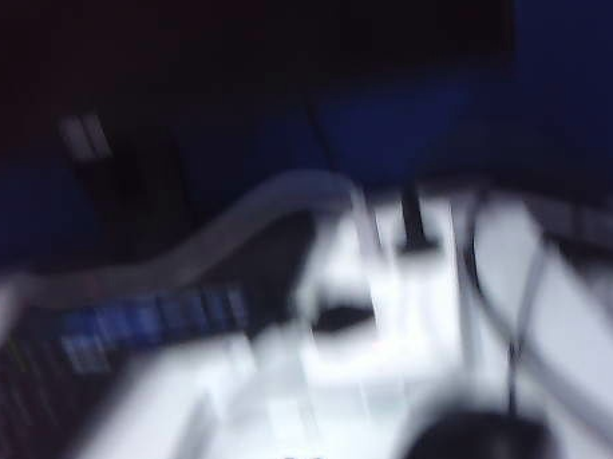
**From the camera's point of view, is the surface at (59, 436) or the surface at (190, 311) farther away?**
surface at (190, 311)

**Any idea how far the surface at (59, 436) is from the surface at (190, 311) in cm?**
12.9

**If I drew a straight line from the surface at (505, 285) to the surface at (449, 274), how long would it be in cm?**
5.2

**camera distance: the surface at (449, 274) less than the surface at (217, 280)? (yes/no)**
Yes.

**Give me the range from the camera to the surface at (363, 48). Give it in cm.**
40.8

**At what distance from the camera does the surface at (375, 292) appear in cm?**
39.2

**Roughly how far is the surface at (363, 48) from the surface at (217, 280) in the actual scene in cm?**
21.4

